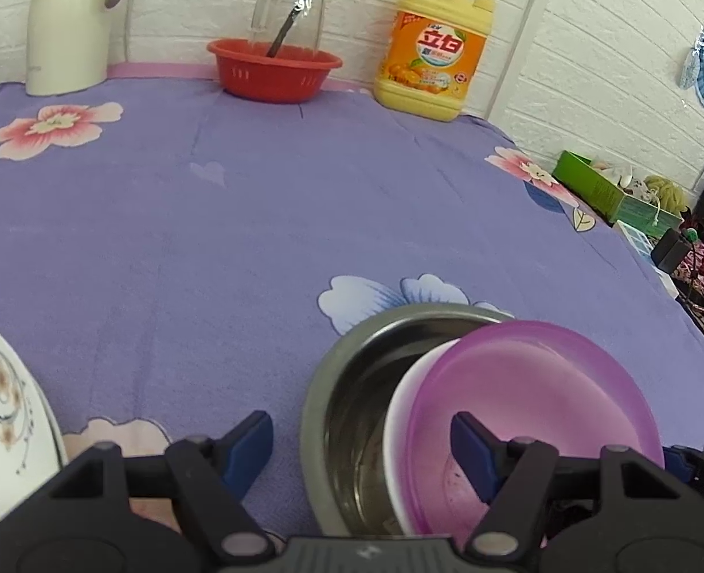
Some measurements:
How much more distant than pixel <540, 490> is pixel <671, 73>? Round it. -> Close to 0.66 m.
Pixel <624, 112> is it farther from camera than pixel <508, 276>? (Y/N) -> Y
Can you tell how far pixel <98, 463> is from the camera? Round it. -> Approximately 0.08 m.
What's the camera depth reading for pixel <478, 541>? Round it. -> About 0.06 m from the camera.
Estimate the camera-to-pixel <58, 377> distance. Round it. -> Depth: 0.15 m.
